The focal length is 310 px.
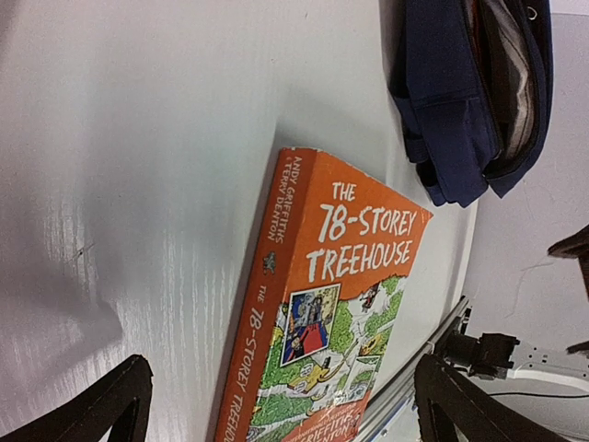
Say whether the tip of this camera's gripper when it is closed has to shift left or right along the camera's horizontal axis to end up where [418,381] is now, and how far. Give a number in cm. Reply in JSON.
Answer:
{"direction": "right", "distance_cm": 4.5}

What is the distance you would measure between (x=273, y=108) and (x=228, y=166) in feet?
0.126

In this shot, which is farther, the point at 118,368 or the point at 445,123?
the point at 445,123

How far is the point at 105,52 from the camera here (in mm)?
85

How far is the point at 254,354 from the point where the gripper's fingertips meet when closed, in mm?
50

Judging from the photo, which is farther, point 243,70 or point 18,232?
point 243,70

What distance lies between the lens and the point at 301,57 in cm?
15.5

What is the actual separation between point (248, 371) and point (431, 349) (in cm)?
44.8

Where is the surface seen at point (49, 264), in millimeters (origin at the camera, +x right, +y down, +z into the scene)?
(-79, 16, 82)

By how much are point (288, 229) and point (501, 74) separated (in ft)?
0.677

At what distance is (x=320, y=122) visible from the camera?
0.174 m

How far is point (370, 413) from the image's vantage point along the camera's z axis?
304 millimetres

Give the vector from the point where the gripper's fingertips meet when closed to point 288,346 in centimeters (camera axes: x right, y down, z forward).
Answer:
(0.1, 1.2, 5.0)

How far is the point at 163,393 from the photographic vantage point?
0.121 metres

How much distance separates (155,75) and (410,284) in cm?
33.1

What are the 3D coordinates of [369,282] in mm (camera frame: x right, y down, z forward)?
(51, 41, 186)

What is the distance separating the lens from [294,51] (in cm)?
15.0

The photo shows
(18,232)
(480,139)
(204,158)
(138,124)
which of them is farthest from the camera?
(480,139)

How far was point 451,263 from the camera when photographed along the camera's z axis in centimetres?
50.4

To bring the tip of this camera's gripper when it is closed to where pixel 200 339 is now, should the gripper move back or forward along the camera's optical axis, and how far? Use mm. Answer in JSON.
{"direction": "forward", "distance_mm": 40}

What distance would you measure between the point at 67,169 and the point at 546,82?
0.297m

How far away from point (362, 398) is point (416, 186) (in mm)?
208

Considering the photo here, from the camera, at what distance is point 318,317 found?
0.157 m

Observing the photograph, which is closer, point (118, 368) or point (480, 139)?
point (118, 368)

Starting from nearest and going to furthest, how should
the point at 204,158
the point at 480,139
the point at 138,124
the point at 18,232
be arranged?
1. the point at 18,232
2. the point at 138,124
3. the point at 204,158
4. the point at 480,139

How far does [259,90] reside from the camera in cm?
13.8

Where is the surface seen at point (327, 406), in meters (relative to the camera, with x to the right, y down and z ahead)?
(0.027, 0.127, 0.181)
